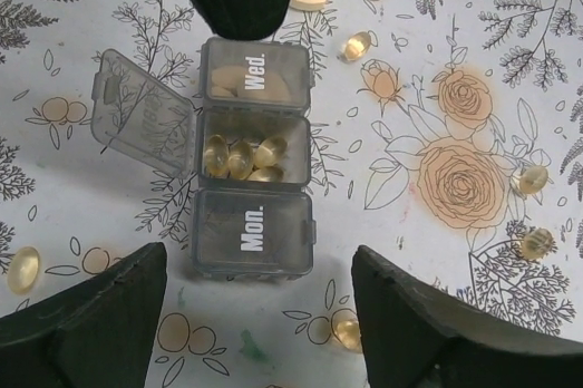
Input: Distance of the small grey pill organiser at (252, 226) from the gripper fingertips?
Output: 1.5 centimetres.
